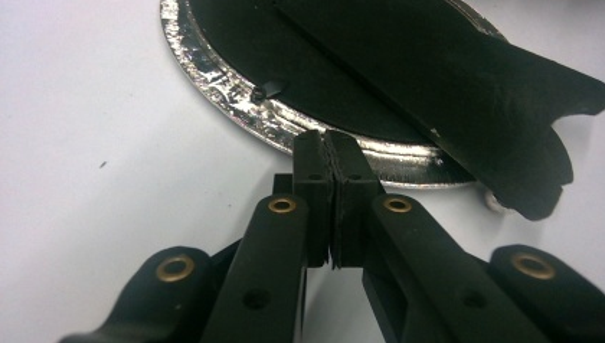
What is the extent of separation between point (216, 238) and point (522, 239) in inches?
4.14

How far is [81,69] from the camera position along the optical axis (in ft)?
0.42

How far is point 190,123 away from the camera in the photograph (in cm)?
12.2

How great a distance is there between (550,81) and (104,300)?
0.525 feet

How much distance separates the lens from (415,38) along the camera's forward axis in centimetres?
12.3

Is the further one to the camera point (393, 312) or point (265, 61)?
point (265, 61)

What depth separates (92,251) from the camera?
98mm

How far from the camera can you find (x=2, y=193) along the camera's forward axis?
10.4cm

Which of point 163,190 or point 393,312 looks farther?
point 163,190

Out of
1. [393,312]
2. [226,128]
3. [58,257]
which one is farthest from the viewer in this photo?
[226,128]

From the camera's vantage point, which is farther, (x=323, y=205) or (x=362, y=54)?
(x=362, y=54)

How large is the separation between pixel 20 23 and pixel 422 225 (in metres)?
0.18

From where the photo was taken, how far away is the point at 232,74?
0.11 metres

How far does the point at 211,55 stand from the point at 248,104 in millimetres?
27

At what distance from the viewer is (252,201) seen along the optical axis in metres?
0.11

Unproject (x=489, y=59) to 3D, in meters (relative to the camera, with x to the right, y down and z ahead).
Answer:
(0.068, -0.041, 0.114)

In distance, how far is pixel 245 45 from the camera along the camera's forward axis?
11.9 centimetres

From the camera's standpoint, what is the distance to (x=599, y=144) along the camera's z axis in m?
0.13

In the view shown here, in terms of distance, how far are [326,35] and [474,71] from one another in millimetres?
56

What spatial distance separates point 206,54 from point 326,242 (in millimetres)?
85

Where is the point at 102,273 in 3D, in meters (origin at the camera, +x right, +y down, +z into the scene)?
(-0.061, 0.031, 0.095)

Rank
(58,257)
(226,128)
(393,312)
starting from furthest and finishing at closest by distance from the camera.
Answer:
1. (226,128)
2. (58,257)
3. (393,312)

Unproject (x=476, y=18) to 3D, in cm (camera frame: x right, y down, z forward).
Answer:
(8.8, -7.8, 15.7)
